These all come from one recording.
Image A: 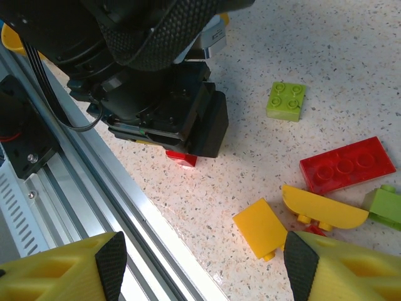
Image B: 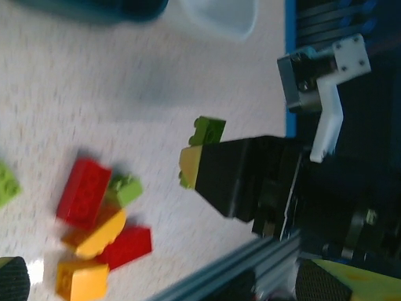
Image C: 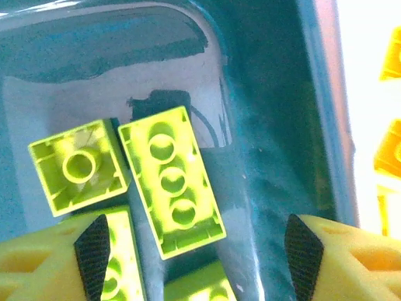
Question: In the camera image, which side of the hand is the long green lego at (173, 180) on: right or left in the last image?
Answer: Left

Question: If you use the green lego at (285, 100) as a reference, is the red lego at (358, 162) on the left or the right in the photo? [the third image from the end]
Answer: Right

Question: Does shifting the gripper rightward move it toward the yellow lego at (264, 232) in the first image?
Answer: Yes

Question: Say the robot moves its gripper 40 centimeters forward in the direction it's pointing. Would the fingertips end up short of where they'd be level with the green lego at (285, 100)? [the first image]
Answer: No

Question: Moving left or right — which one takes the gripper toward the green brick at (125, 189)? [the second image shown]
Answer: Left

